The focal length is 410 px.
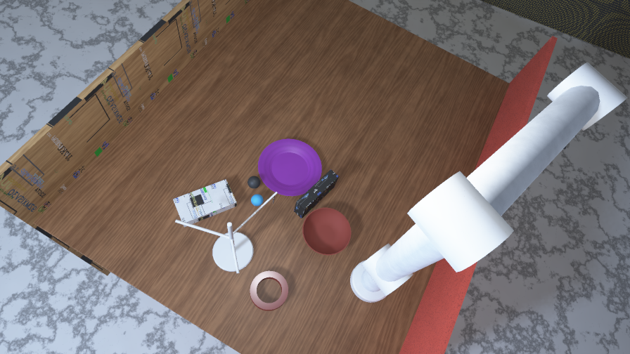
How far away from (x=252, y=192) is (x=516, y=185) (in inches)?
35.89

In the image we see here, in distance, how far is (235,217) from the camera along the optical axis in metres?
1.315

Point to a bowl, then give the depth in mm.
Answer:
[326, 231], 1335 mm

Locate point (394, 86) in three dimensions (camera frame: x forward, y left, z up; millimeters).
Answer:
(1644, -321, 367)

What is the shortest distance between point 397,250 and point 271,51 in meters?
1.099

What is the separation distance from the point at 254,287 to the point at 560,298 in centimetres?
178.0

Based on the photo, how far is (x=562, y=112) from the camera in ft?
2.432

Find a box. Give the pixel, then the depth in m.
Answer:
(316, 194), 1.292 m

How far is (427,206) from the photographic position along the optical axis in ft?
1.811

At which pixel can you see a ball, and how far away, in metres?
[254, 182], 1.332 metres

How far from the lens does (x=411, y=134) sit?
5.105 ft

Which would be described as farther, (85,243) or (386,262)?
(85,243)

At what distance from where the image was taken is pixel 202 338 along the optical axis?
5.962 feet

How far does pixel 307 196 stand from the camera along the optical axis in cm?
128.5

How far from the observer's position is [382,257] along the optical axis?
1.001 meters

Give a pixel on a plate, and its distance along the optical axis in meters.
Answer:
(290, 167), 1.416 meters

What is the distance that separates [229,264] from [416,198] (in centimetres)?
68.2

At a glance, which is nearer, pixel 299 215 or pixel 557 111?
pixel 557 111

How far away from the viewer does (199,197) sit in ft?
4.226

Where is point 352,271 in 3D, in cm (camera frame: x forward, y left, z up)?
(128.2, -11.9, -29.9)

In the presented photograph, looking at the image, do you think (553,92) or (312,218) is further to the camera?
(312,218)
